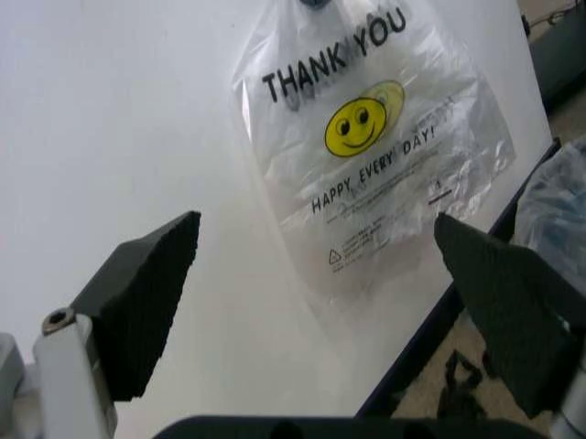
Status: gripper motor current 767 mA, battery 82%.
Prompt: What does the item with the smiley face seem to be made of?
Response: It seems to be made of thin, see-through plastic.

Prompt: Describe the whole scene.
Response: A clear plastic bag printed with THANK YOU, a yellow smiley face and HAPPY EVERY DAY! lies against a smooth white surface. Two dark gripper fingers reach in from the left and right. Past the dark edge of the surface, there is a beige area with some dark items and more clear plastic.

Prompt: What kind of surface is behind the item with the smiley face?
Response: It is a smooth, plain white surface with a dark edge.

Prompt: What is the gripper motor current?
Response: The gripper motor current is 767 mA.

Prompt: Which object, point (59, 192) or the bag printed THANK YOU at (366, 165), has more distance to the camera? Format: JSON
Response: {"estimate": "bag printed THANK YOU at (366, 165)"}

